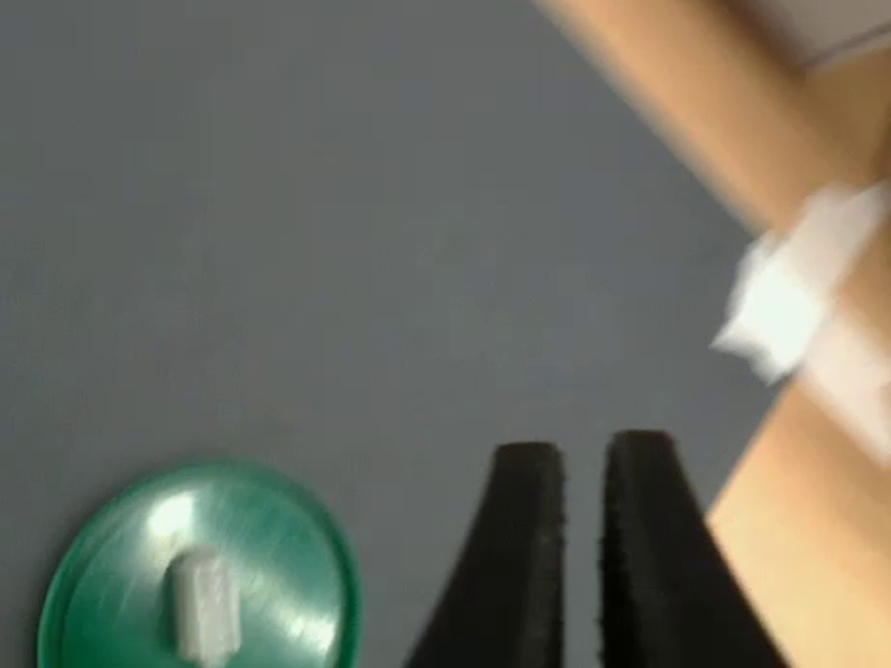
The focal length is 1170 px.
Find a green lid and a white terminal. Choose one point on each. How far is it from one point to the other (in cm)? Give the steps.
Green lid: at (107, 618), depth ≈ 31.8 cm
White terminal: at (206, 630), depth ≈ 32.4 cm
Offset across the image ≈ 2.5 cm
Depth offset = 32.4 - 31.8 = 0.6 cm
Straight-line distance = √(offset across the image² + depth offset²) = √(2.5² + 0.6²) = 2.6 cm
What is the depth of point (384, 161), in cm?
38.0
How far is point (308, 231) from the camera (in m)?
0.365
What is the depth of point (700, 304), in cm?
42.0
